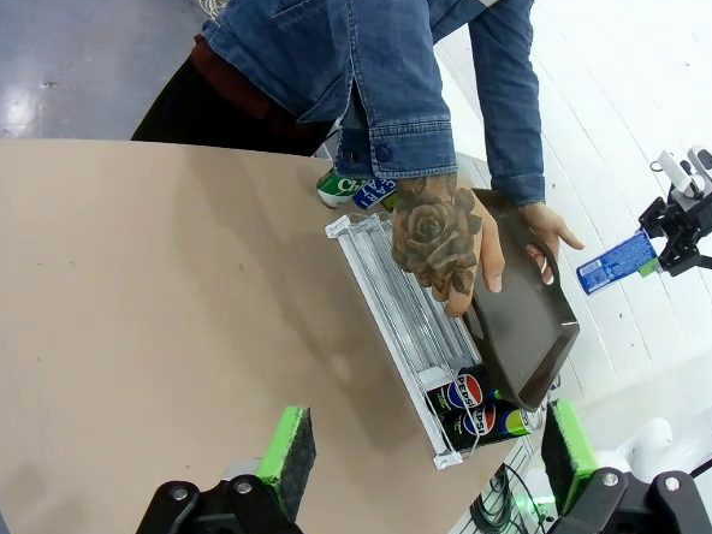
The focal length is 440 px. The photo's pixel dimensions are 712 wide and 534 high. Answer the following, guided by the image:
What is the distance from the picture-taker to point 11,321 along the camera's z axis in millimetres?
274

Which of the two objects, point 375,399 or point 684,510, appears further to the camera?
point 375,399

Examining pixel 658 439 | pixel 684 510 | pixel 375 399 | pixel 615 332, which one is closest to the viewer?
pixel 684 510

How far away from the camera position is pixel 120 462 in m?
0.294

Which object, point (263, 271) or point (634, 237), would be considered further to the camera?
point (634, 237)

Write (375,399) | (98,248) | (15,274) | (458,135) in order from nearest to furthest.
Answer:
(15,274)
(98,248)
(375,399)
(458,135)

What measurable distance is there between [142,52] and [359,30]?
190.7 cm

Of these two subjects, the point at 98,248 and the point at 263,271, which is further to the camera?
the point at 263,271

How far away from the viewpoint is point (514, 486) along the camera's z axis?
0.912 meters

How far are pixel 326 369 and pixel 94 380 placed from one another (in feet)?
0.874

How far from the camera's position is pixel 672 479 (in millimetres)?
80

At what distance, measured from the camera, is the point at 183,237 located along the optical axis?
0.438m

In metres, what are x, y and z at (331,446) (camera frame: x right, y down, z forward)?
(-0.028, 0.198, 0.454)

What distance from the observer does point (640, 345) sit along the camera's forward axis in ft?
5.481

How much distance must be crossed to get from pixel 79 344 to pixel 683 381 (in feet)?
6.989

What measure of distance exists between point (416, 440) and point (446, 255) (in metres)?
0.291

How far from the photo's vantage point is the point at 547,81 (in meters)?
1.762

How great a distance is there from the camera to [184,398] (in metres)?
0.363

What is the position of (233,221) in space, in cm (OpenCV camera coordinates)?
(-14.4, -5.3, 49.9)

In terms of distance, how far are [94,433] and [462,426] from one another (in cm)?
44.4

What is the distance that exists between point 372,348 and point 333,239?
0.161 meters

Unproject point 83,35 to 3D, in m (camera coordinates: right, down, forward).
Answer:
(-1.258, -1.074, 1.530)

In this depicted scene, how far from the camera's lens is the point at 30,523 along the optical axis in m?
0.214
